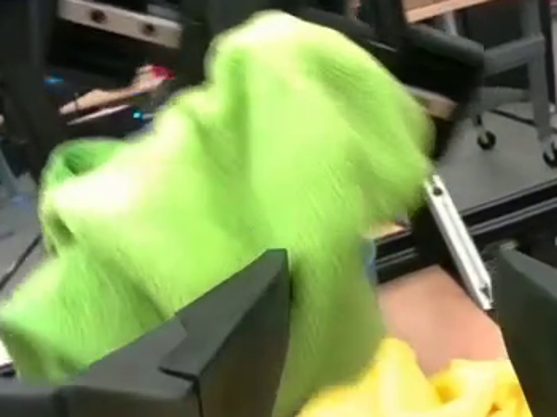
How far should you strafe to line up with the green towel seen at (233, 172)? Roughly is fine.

left by 4 centimetres

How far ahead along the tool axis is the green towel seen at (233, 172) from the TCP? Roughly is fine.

2 centimetres

